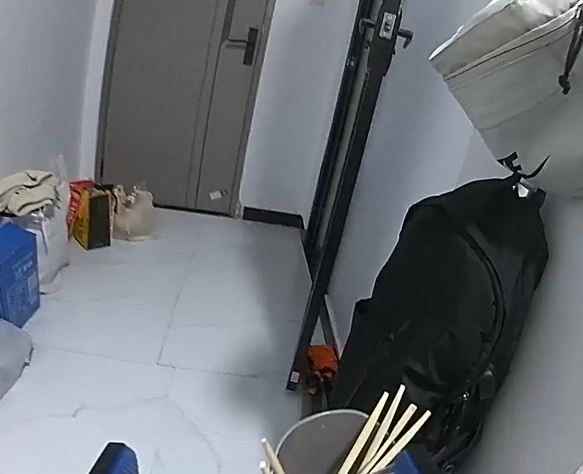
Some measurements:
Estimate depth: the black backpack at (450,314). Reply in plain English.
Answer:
About 46.1 centimetres.
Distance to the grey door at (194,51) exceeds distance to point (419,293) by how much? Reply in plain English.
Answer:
Depth difference is 173.1 centimetres.
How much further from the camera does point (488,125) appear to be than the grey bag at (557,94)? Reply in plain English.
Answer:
Something like 6.3 centimetres.
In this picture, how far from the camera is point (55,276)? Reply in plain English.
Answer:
Looks like 147.5 centimetres.
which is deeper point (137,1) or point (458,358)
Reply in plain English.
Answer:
Looks like point (137,1).
